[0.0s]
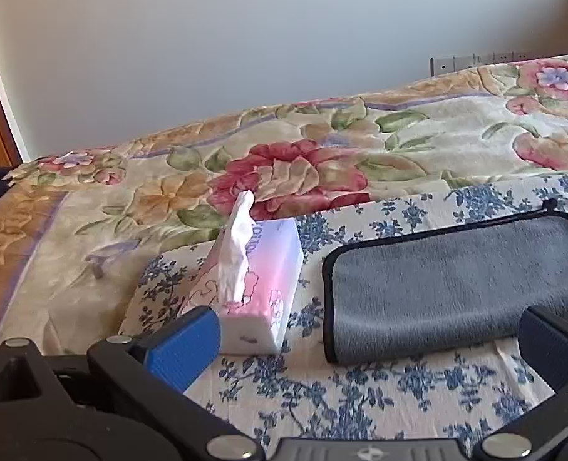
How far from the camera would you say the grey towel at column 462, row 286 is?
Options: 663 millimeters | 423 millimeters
423 millimeters

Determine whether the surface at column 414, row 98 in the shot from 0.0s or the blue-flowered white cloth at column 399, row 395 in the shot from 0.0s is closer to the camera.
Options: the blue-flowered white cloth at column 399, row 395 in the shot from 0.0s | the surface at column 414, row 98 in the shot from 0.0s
the blue-flowered white cloth at column 399, row 395 in the shot from 0.0s

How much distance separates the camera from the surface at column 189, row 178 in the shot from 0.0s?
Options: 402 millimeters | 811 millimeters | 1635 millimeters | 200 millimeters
811 millimeters

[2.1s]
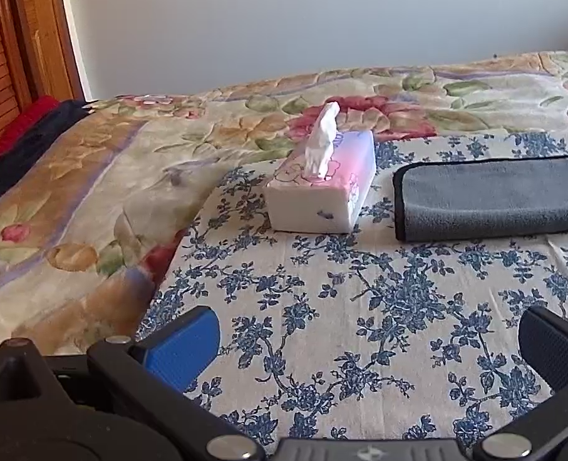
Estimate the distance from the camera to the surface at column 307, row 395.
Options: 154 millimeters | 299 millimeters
299 millimeters

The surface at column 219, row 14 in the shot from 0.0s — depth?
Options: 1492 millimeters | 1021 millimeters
1492 millimeters

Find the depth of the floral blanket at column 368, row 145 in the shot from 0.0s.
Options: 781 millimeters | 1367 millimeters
781 millimeters

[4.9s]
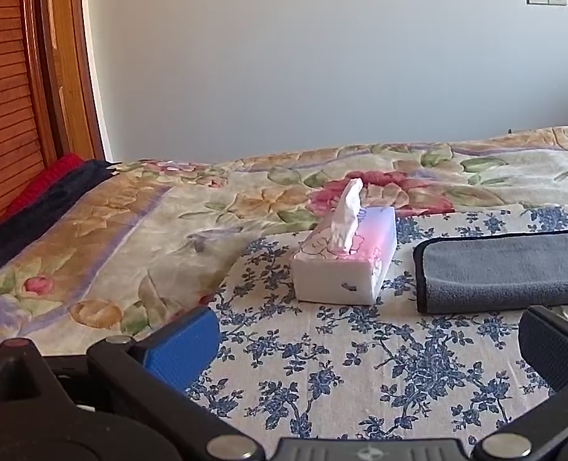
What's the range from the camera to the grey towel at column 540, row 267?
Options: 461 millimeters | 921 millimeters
461 millimeters

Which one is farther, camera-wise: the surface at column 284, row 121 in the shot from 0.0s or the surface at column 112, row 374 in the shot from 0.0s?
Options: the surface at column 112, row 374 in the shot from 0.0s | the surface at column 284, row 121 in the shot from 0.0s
the surface at column 284, row 121 in the shot from 0.0s

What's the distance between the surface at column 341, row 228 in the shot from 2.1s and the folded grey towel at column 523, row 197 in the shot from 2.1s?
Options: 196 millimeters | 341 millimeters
196 millimeters

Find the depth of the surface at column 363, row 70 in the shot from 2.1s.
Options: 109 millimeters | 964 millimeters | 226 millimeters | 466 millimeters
964 millimeters

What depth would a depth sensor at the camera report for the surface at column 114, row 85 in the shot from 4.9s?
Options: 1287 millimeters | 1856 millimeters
1856 millimeters

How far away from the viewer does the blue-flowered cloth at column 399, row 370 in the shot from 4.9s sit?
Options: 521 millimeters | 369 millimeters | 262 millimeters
369 millimeters

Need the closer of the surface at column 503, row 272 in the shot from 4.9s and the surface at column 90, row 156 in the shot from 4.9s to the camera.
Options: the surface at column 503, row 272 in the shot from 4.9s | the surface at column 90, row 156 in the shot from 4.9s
the surface at column 503, row 272 in the shot from 4.9s

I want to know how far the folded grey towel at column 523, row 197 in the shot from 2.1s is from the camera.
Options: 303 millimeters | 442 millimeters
442 millimeters

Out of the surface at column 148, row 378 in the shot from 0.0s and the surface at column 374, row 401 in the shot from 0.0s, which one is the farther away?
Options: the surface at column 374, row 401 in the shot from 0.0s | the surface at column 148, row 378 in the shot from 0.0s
the surface at column 374, row 401 in the shot from 0.0s

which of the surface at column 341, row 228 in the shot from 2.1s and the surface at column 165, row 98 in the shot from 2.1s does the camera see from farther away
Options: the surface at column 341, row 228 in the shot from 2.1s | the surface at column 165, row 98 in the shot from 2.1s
the surface at column 165, row 98 in the shot from 2.1s

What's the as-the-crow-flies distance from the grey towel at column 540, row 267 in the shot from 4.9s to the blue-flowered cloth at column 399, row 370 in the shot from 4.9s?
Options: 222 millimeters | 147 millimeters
222 millimeters

